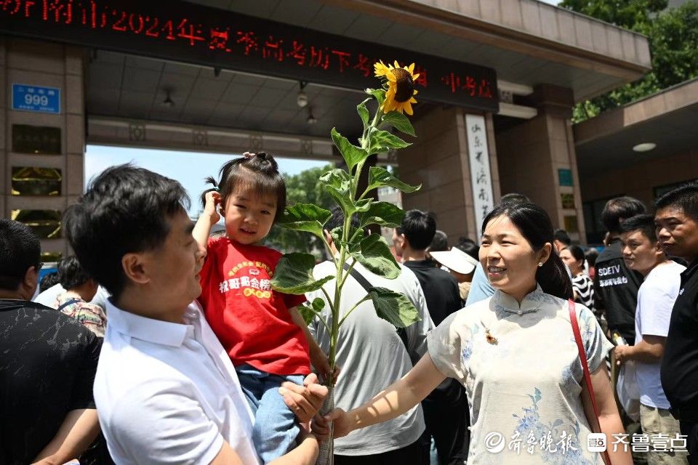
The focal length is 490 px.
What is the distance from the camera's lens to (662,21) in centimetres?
1414

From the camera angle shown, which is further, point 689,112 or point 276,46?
point 689,112

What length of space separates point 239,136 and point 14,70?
199 inches

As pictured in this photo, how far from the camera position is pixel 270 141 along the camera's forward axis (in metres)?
11.0

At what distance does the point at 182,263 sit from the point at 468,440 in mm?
2713

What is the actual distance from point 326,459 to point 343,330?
1110 mm

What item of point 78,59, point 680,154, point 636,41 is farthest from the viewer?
point 680,154

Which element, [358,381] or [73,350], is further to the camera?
[358,381]

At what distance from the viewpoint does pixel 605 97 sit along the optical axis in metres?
15.5

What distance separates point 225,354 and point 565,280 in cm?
130

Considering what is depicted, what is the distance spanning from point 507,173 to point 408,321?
427 inches

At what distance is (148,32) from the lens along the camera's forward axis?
6578mm

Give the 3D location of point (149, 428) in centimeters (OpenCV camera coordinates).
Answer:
(-39, 38, 96)

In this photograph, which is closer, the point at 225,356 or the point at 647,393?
the point at 225,356

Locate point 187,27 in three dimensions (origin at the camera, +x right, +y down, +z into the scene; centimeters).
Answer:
(-225, -285, 684)

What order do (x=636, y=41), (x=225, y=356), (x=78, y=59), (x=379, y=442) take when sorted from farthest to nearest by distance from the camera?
(x=636, y=41), (x=78, y=59), (x=379, y=442), (x=225, y=356)

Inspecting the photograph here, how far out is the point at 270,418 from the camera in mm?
1274

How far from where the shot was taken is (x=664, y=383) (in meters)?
2.09

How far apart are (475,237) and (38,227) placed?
7037 mm

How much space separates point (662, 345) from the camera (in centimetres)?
273

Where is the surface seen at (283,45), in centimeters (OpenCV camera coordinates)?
(-101, -287, 754)

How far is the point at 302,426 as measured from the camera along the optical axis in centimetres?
131

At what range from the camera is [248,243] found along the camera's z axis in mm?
1653
